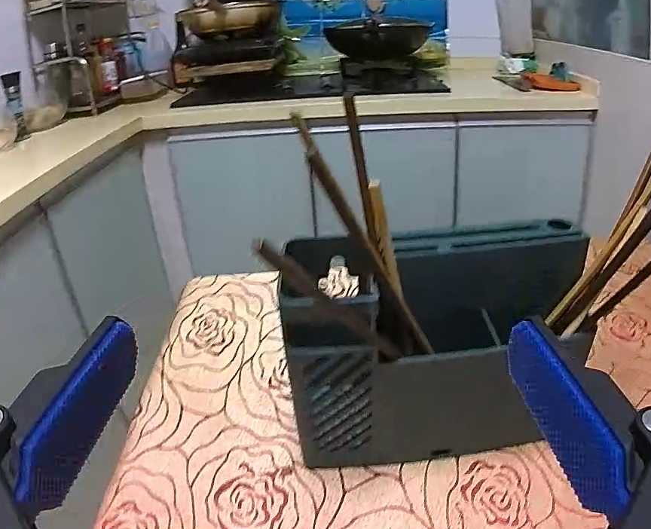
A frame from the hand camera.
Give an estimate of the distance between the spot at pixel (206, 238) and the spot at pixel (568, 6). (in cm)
Estimated: 125.6cm.
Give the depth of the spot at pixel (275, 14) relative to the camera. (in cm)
119.5cm.
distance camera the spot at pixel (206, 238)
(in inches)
49.4in from the camera.
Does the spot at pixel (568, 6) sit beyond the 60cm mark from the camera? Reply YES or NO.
YES
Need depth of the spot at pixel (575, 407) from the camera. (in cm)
Approximately 8.0cm.
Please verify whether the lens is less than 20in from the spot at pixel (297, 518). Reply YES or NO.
YES
